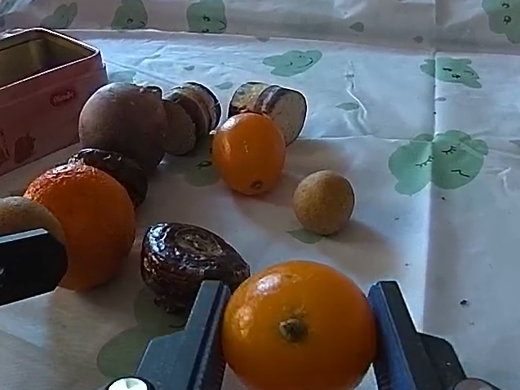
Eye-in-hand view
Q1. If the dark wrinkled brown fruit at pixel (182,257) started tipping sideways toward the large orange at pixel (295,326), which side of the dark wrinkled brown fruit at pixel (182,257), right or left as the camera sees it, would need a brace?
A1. right

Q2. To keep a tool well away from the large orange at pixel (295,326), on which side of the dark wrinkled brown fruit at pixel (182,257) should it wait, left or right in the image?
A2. left

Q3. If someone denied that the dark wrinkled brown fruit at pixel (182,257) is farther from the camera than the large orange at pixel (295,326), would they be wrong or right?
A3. wrong

